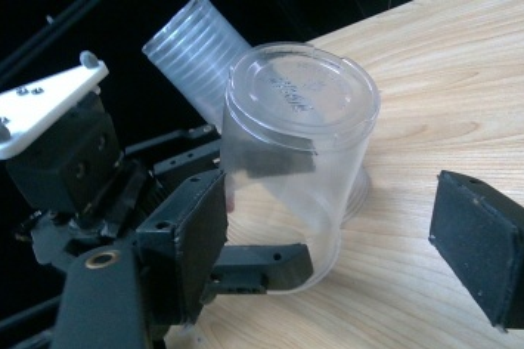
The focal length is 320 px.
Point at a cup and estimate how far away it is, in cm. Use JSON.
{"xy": [303, 102], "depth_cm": 10.4}
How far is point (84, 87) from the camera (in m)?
0.143
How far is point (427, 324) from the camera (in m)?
0.175
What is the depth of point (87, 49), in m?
1.054
